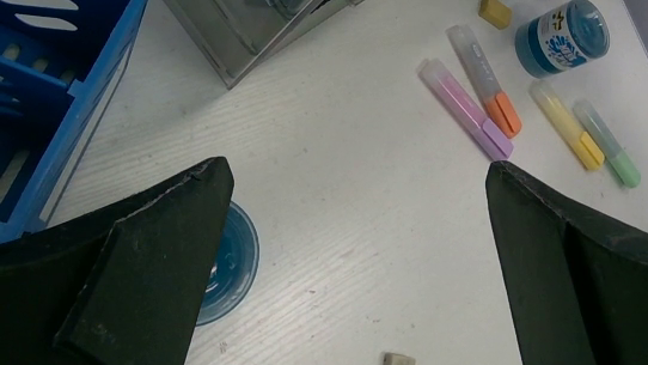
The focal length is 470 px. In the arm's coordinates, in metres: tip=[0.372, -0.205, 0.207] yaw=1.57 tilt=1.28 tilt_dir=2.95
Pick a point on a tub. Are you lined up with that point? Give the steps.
Tub: pixel (227, 262)
Spot straight below the gripper: (242, 214)
Gap right in the image ≈ -0.005 m
Gap up in the image ≈ -0.025 m
Image right, in the arm's axes = (cos(yaw), sin(yaw)) = (cos(1.57), sin(1.57)) = (0.001, 1.000)
Image up, in the arm's axes = (-sin(yaw), cos(yaw)) = (-1.000, 0.001)
Move = gap right × image right + gap up × image up = -0.005 × (0.001, 1.000) + (-0.025) × (-1.000, 0.001) = (0.025, -0.005) m
New position = tip + move = (0.372, -0.205) + (0.025, -0.005) = (0.397, -0.210) m
Length of the move = √(0.025² + (-0.005)²) = 0.025 m
Lined up (within 0.02 m)? 0.025 ≥ 0.02, so no
